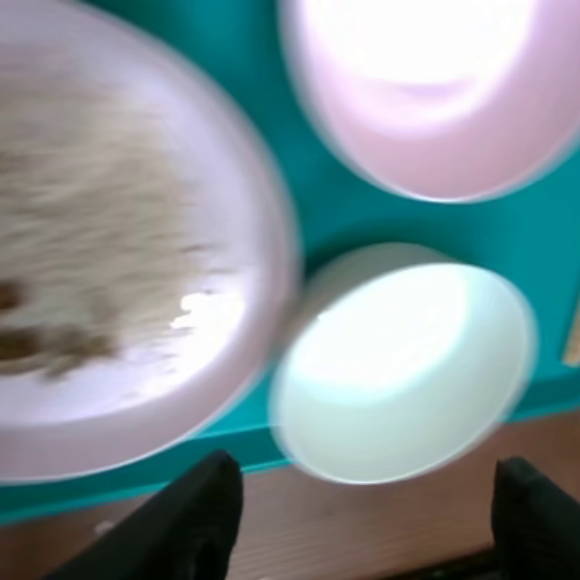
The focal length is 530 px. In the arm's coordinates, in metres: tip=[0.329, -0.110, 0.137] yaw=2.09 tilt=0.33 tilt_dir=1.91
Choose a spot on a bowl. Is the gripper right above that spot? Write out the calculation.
Bowl: at (405, 369)
Where the gripper would land: (260, 223)
Gap right in the picture ≈ 0.070 m
Gap up in the picture ≈ -0.097 m
Picture right, in the arm's axes = (cos(yaw), sin(yaw)) = (cos(2.09), sin(2.09)) = (-0.496, 0.868)
Picture up, in the arm's axes = (-sin(yaw), cos(yaw)) = (-0.868, -0.496)
Move = gap right × picture right + gap up × picture up = 0.070 × (-0.496, 0.868) + (-0.097) × (-0.868, -0.496) = (0.049, 0.109) m
Target = tip + move = (0.329, -0.110) + (0.049, 0.109) = (0.378, -0.001) m
Length of the move = √(0.049² + 0.109²) = 0.120 m
Lined up (within 0.02 m)? 0.120 ≥ 0.02, so no
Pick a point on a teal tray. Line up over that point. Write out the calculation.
Teal tray: at (522, 234)
Where the gripper would land: (260, 223)
Gap right in the picture ≈ 0.133 m
Gap up in the picture ≈ -0.028 m
Picture right, in the arm's axes = (cos(yaw), sin(yaw)) = (cos(2.09), sin(2.09)) = (-0.496, 0.868)
Picture up, in the arm's axes = (-sin(yaw), cos(yaw)) = (-0.868, -0.496)
Move = gap right × picture right + gap up × picture up = 0.133 × (-0.496, 0.868) + (-0.028) × (-0.868, -0.496) = (-0.042, 0.129) m
Target = tip + move = (0.329, -0.110) + (-0.042, 0.129) = (0.287, 0.019) m
Length of the move = √((-0.042)² + 0.129²) = 0.136 m
Already lined up (within 0.02 m)? 0.136 ≥ 0.02, so no
